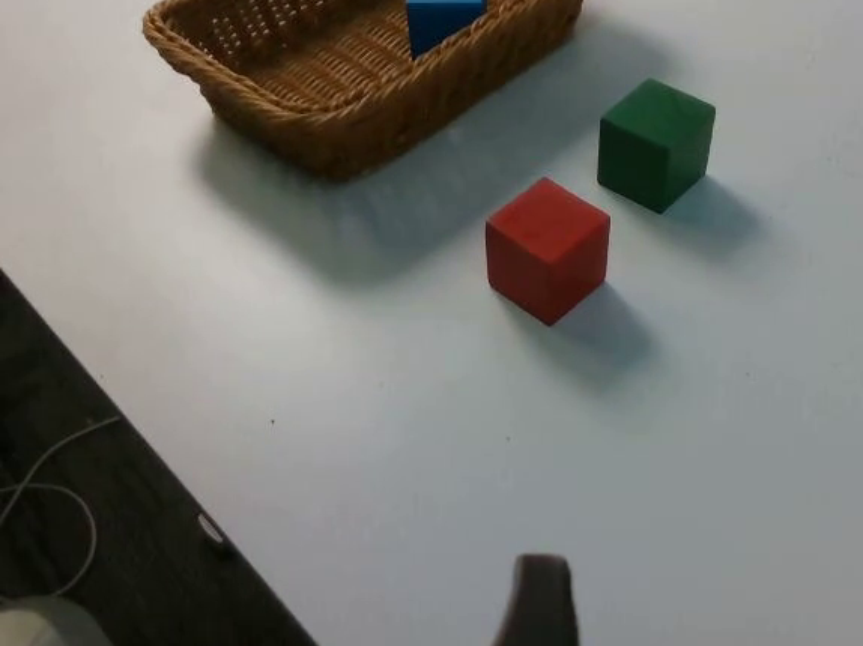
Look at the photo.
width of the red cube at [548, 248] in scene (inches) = 3.0
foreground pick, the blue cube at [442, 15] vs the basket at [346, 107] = basket
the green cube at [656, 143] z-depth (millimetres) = 530
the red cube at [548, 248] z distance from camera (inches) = 18.9
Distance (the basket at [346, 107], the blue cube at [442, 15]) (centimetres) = 12.8
